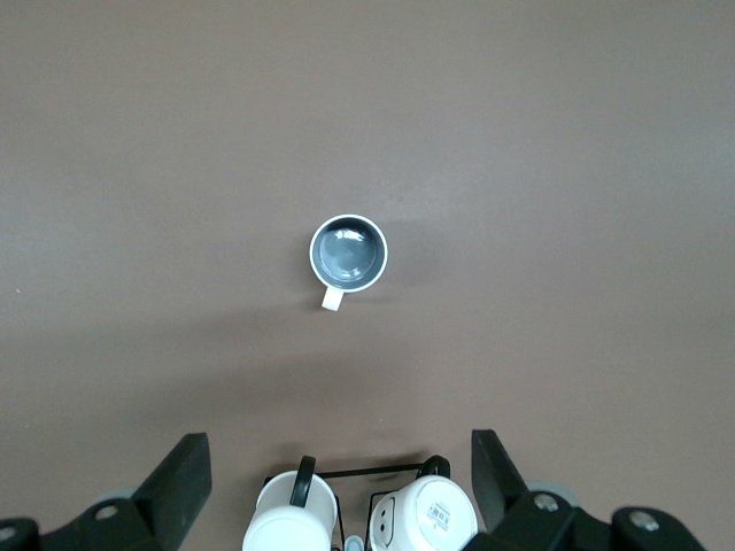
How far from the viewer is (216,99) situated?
21.59 inches

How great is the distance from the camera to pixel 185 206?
55.6 centimetres

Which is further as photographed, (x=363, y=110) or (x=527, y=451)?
(x=527, y=451)

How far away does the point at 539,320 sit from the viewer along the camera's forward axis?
1.938ft

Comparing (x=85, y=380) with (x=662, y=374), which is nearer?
(x=85, y=380)

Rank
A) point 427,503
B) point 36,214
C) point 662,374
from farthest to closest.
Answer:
1. point 662,374
2. point 36,214
3. point 427,503

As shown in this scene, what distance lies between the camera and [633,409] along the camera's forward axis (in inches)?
23.88

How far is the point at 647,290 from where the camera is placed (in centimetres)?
59.5

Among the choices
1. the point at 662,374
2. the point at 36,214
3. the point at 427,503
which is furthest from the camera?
the point at 662,374

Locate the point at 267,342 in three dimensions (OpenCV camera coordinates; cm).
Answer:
(-13.3, 8.4, 57.4)

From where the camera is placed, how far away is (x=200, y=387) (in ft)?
1.881

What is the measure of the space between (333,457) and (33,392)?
0.393 metres

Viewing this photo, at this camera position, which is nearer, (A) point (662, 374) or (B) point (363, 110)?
(B) point (363, 110)

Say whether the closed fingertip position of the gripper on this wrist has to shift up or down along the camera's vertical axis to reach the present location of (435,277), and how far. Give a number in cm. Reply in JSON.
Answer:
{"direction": "up", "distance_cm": 6.0}

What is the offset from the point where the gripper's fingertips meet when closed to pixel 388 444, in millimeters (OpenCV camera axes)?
(35, 164, 428)

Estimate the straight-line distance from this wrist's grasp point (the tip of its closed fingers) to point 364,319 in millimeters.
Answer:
415

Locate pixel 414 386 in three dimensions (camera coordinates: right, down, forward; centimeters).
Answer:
(5.8, 14.4, 58.8)

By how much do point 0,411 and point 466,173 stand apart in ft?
2.192

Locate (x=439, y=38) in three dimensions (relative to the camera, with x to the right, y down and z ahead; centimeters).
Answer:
(8.7, -30.1, 55.7)

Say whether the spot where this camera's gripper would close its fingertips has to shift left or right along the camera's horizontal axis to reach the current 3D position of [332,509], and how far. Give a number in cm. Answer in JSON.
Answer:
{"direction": "left", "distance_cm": 3.2}

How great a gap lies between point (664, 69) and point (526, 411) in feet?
1.593

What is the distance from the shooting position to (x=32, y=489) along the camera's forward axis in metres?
0.570

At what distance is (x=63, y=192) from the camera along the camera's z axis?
0.547 meters

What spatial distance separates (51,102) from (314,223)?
1.153 ft

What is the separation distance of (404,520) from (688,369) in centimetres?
45.3

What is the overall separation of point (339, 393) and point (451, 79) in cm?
42.9

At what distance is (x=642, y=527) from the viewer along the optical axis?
0.092 meters
